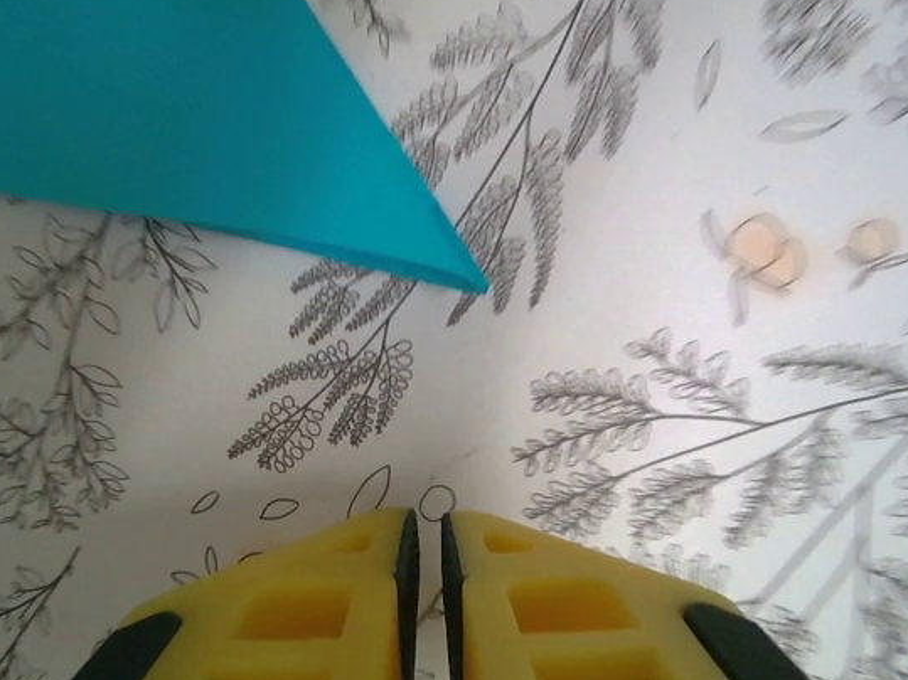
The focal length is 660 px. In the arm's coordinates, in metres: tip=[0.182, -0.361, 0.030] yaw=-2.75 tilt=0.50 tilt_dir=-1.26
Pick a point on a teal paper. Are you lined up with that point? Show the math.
Teal paper: pixel (71, 63)
Going straight down, the gripper lands at: (428, 510)
Offset right in the image ≈ -0.057 m
Offset up in the image ≈ 0.074 m
Image right, in the arm's axes = (cos(yaw), sin(yaw)) = (cos(-2.75), sin(-2.75)) = (-0.924, -0.382)
Image up, in the arm's axes = (-sin(yaw), cos(yaw)) = (0.382, -0.924)
Move = offset right × image right + offset up × image up = -0.057 × (-0.924, -0.382) + 0.074 × (0.382, -0.924) = (0.081, -0.047) m
Goal = tip + move = (0.182, -0.361) + (0.081, -0.047) = (0.263, -0.408) m
Distance to move = √(0.081² + (-0.047)²) = 0.094 m
Lined up (within 0.02 m)? 0.094 ≥ 0.02, so no
